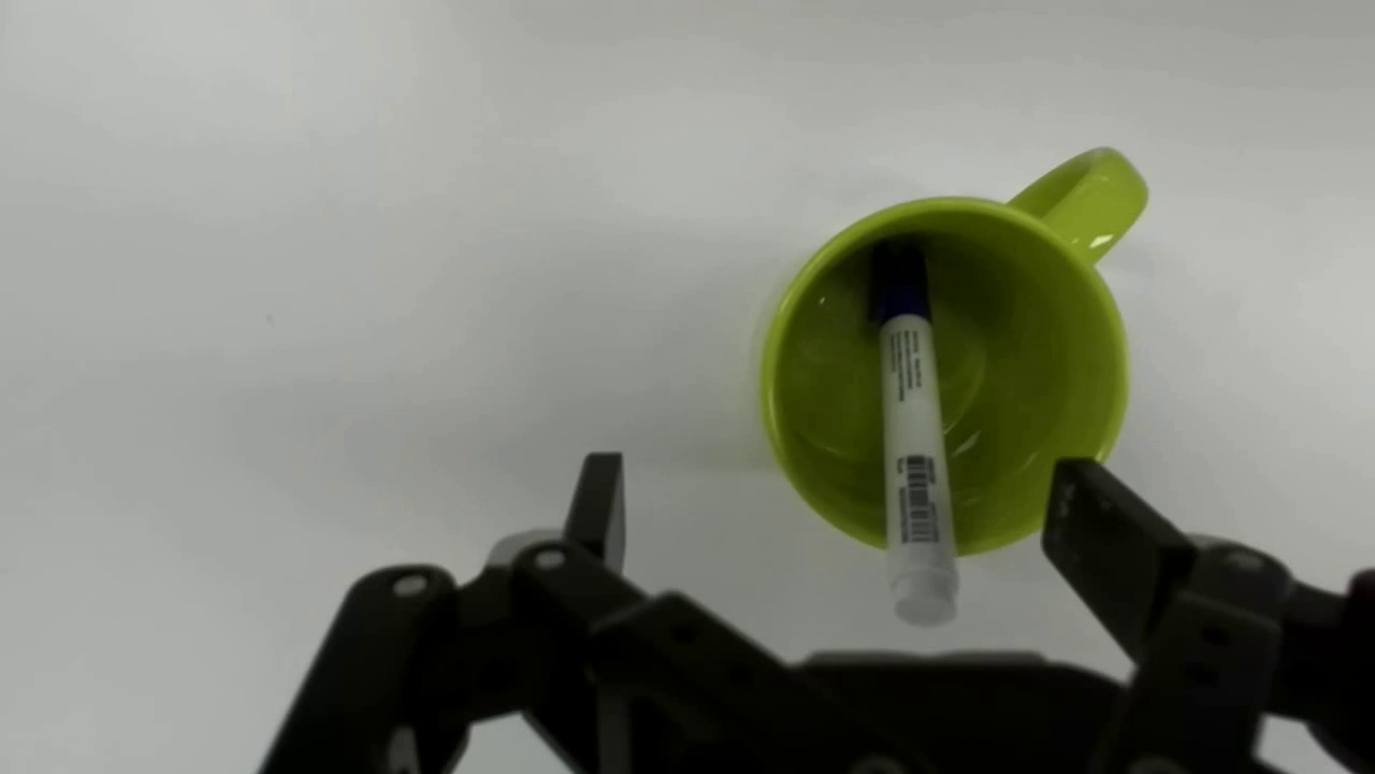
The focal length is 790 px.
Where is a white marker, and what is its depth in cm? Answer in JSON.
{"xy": [924, 578], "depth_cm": 16.4}
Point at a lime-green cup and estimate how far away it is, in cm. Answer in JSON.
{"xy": [1024, 310], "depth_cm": 22.5}
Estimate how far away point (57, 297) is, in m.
0.294
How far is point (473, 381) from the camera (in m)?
0.289
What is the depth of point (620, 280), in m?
0.282
